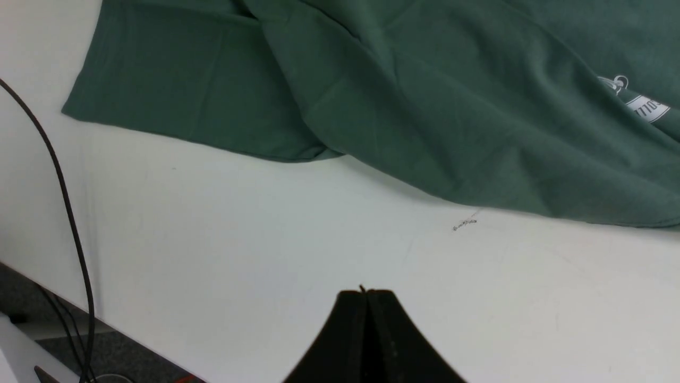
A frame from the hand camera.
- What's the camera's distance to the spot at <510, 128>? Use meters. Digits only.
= 0.327
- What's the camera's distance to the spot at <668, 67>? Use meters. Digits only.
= 0.309
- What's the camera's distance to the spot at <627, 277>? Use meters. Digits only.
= 0.306
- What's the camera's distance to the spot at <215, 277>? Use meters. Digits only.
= 0.404
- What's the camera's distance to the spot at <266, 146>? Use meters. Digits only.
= 0.400
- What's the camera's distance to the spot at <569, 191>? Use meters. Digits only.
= 0.316
